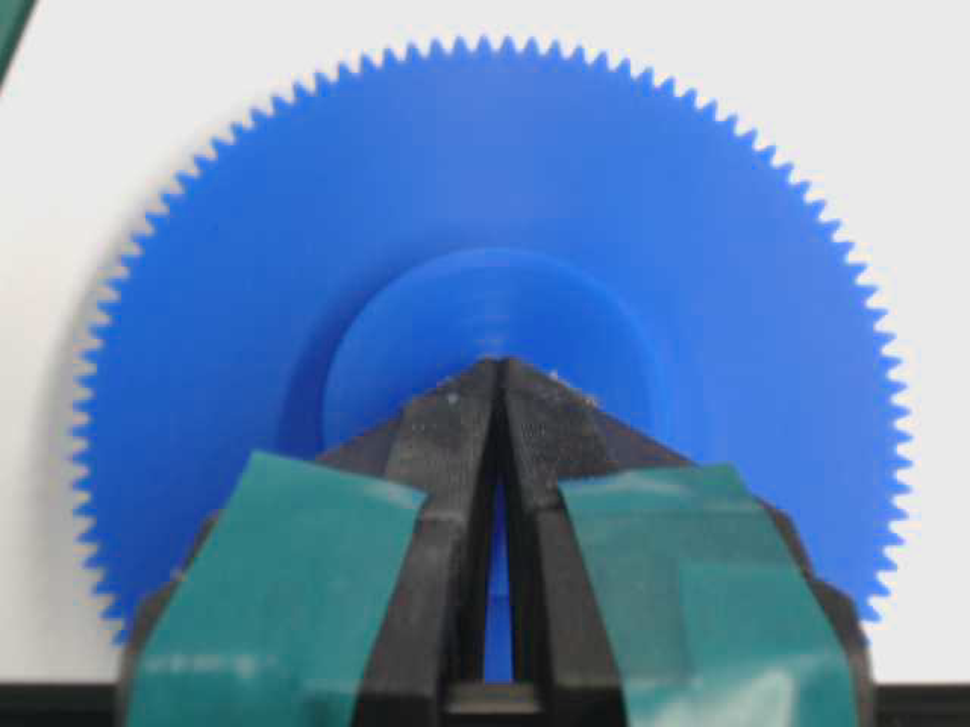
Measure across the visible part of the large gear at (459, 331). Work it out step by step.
Real span ≈ 12.9 cm
Endpoints: (98, 336), (872, 326)
Span in pixels = sqrt((872 - 98)^2 + (336 - 326)^2) = 774 px
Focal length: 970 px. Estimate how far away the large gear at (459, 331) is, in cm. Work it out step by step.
Distance = focal length * real span / span in pixels = 970 * 12.9 / 774 = 16.2 cm
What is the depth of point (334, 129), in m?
0.162
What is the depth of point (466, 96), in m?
0.162
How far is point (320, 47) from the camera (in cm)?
15.2
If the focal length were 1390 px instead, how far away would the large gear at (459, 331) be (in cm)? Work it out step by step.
Distance = focal length * real span / span in pixels = 1390 * 12.9 / 774 = 23.2 cm
